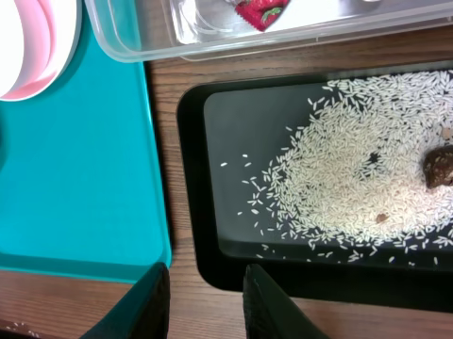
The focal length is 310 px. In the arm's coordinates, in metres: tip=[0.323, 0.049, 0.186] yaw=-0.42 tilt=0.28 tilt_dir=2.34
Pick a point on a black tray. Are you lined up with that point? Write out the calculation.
Black tray: pixel (250, 108)
Going straight down, the gripper lands at: (262, 141)
Offset right in the image ≈ -0.012 m
Offset up in the image ≈ 0.029 m
Image right, in the arm's axes = (cos(yaw), sin(yaw)) = (cos(-0.42), sin(-0.42)) = (0.913, -0.408)
Image up, in the arm's axes = (-sin(yaw), cos(yaw)) = (0.408, 0.913)
Move = offset right × image right + offset up × image up = -0.012 × (0.913, -0.408) + 0.029 × (0.408, 0.913) = (0.001, 0.031) m
Target = tip + move = (0.323, 0.049) + (0.001, 0.031) = (0.324, 0.080) m
Distance to move = √(0.001² + 0.031²) = 0.031 m
Lined up (within 0.02 m)? 0.031 ≥ 0.02, so no
